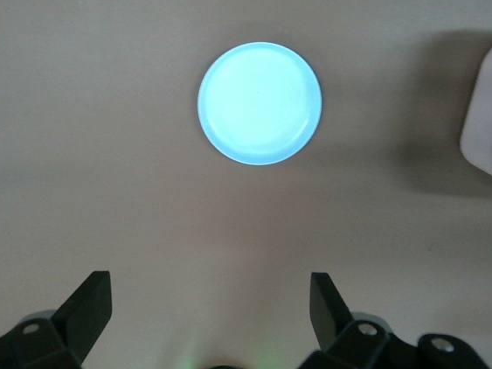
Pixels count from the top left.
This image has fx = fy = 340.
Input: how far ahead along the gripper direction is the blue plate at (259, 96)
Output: 37.3 centimeters ahead.
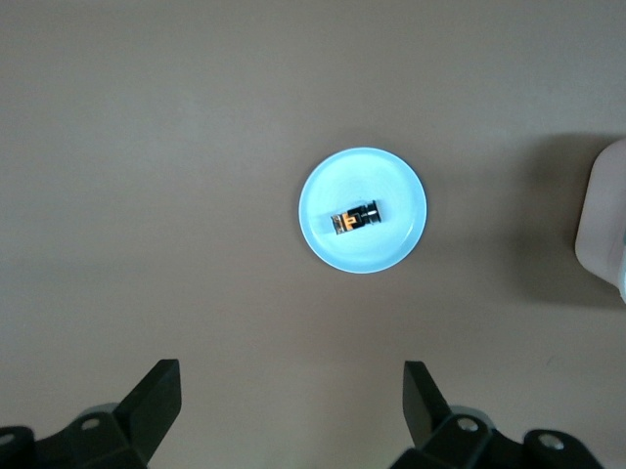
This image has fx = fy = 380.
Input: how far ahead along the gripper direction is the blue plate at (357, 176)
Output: 40.6 centimeters ahead.
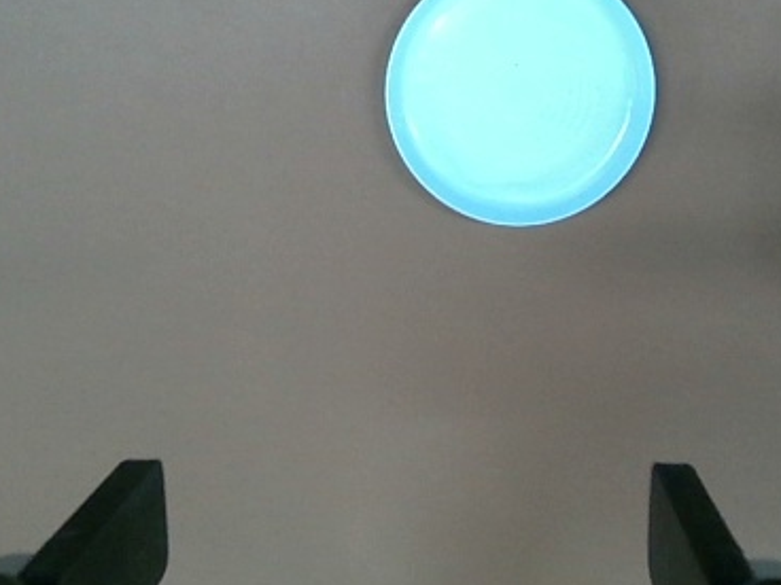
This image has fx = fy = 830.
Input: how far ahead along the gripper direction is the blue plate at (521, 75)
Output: 42.6 centimeters ahead.
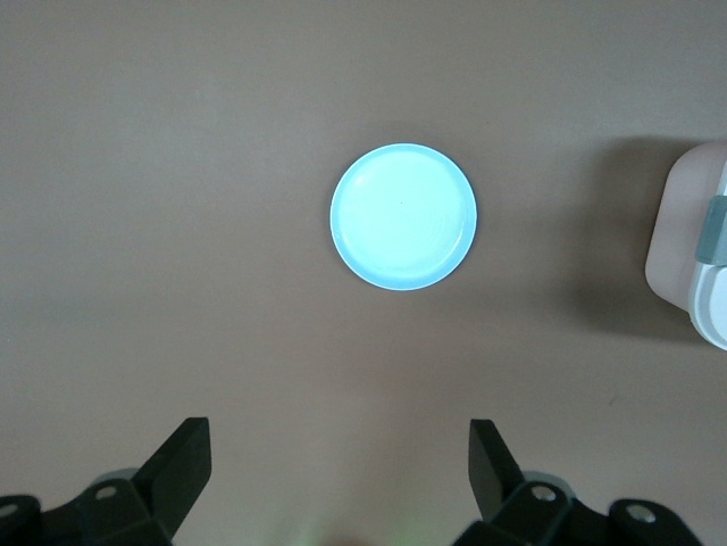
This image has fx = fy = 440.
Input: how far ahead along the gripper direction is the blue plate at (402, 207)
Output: 41.7 centimeters ahead.
